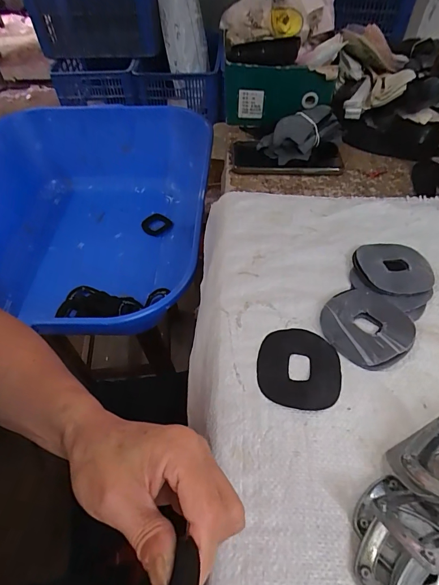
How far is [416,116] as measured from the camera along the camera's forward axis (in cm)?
61.6

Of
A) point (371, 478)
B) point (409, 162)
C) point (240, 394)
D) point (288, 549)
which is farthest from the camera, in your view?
point (409, 162)

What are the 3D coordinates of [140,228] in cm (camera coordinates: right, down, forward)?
(-18.0, -14.4, 83.9)

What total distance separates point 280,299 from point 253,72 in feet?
1.30

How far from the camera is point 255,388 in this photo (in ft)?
1.10

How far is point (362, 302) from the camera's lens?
0.39m

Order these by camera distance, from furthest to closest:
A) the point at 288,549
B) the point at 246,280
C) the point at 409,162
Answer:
the point at 409,162 > the point at 246,280 > the point at 288,549

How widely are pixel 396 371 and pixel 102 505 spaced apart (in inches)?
10.91

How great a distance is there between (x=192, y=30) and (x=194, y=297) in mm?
1269

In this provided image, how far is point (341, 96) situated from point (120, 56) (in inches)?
61.64

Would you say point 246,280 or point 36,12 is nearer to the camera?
point 246,280

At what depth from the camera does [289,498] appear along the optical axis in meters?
0.28

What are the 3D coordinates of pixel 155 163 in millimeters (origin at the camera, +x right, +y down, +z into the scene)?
(-156, -316, 906)

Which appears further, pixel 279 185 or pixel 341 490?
pixel 279 185

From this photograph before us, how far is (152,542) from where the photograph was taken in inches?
7.31

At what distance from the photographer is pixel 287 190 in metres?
0.53

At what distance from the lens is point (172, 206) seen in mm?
891

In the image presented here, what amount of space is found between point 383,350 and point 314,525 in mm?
161

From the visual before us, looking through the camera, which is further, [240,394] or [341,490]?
[240,394]

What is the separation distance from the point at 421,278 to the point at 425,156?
0.29m

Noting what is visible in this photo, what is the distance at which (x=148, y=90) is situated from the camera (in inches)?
68.85

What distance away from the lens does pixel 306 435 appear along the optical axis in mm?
310

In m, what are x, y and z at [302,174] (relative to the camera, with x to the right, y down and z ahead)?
(0.123, -0.174, 0.547)
